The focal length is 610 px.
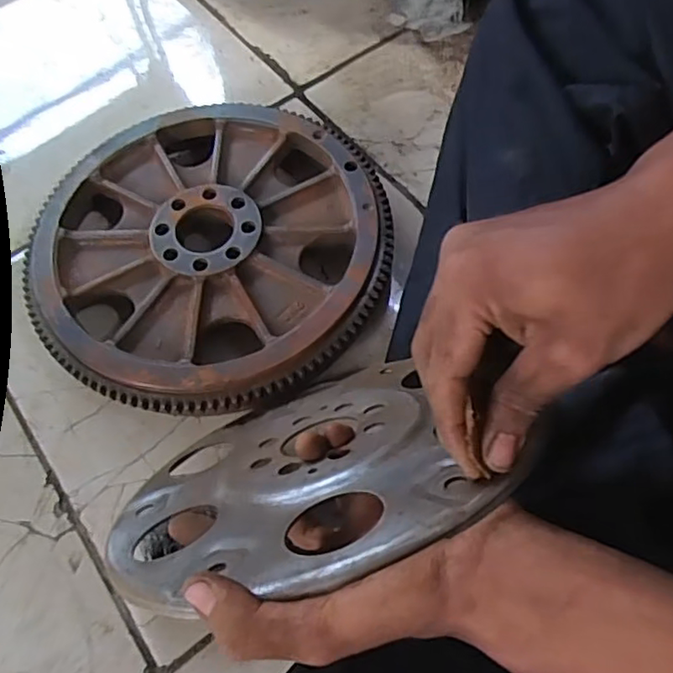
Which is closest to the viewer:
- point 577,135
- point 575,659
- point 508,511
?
point 575,659

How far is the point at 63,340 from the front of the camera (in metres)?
0.487

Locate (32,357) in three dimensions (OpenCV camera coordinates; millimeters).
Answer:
(-265, 18, 531)

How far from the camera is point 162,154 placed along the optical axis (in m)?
0.583

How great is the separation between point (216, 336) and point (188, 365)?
0.132 feet

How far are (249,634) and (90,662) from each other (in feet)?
0.860

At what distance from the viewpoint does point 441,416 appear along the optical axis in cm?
26.1

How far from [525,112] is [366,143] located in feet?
0.936

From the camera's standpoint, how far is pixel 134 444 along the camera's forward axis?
49.6cm

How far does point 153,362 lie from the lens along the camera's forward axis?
0.478 metres

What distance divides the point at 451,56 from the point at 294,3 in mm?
206

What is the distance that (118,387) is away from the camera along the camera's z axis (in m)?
0.474

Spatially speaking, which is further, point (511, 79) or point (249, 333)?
point (249, 333)

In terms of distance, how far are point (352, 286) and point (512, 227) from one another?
0.841 ft

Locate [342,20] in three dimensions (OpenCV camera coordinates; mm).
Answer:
(8, -380, 733)

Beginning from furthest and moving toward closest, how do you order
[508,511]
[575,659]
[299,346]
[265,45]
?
[265,45] > [299,346] > [508,511] > [575,659]

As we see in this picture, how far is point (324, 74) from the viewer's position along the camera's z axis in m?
0.687

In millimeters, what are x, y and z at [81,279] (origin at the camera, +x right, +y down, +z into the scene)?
(-221, -50, 529)

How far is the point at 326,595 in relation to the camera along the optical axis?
238mm

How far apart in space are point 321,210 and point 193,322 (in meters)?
0.155

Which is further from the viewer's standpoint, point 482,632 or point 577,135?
point 577,135

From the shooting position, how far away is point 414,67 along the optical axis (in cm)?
68.7

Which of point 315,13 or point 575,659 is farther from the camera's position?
point 315,13
